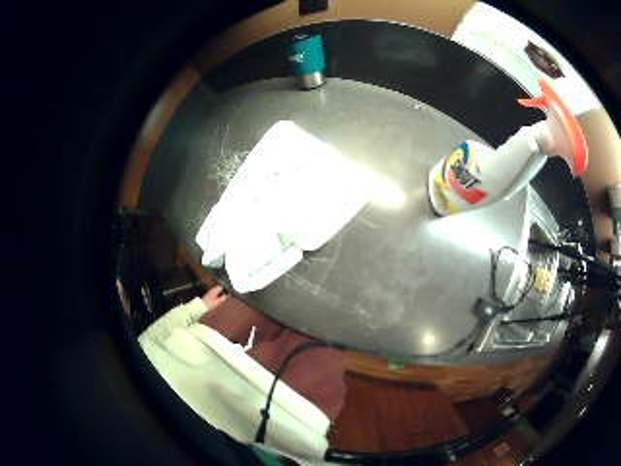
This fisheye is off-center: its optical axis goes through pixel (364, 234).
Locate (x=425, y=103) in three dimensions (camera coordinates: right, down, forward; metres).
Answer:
(0.161, -0.342, 0.300)

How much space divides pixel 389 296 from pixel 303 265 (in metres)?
0.17

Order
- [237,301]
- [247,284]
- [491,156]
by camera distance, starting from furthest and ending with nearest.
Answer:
1. [237,301]
2. [247,284]
3. [491,156]

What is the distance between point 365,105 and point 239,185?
33.8 centimetres

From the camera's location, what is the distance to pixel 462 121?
0.976ft

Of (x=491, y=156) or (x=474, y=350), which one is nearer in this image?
(x=491, y=156)

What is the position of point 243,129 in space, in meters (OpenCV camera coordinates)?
(-0.327, -0.287, 0.281)

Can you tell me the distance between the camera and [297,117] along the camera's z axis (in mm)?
288

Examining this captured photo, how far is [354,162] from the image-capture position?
28.8cm

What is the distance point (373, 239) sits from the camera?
283mm

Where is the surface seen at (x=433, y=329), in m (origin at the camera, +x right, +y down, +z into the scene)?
(0.148, 0.200, 0.278)

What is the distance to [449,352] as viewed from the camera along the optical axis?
276mm

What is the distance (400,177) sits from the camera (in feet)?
0.95

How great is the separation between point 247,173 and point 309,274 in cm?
25.0

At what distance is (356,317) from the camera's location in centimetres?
27.6

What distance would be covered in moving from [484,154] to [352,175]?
8.64 inches

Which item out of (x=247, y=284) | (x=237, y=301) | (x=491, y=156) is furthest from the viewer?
(x=237, y=301)

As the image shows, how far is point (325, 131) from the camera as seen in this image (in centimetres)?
28.9

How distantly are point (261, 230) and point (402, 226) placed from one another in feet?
0.89

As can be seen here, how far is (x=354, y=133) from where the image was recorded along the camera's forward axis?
291 mm

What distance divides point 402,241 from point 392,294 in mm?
99

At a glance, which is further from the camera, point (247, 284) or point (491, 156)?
point (247, 284)

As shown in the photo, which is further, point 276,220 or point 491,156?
point 276,220
